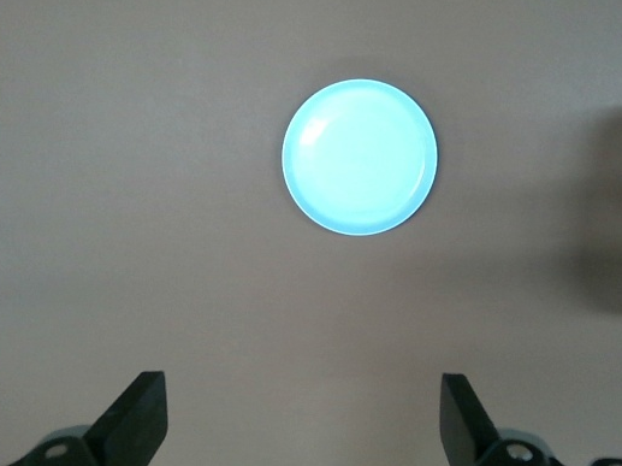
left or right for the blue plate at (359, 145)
right
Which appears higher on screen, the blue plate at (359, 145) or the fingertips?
the blue plate at (359, 145)
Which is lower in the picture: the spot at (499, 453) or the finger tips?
the spot at (499, 453)
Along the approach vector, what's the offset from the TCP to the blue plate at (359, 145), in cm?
41
